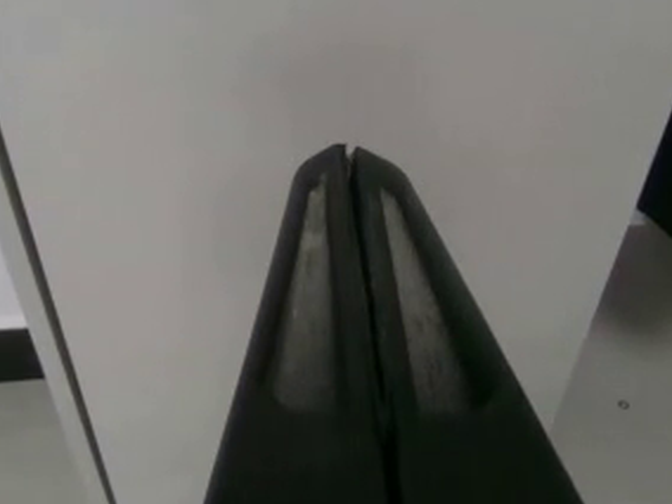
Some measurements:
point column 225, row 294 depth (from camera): 28.9 cm
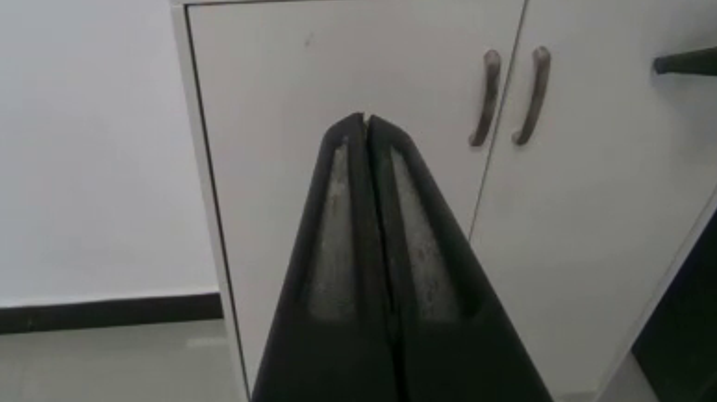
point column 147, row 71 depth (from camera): 65.3 cm
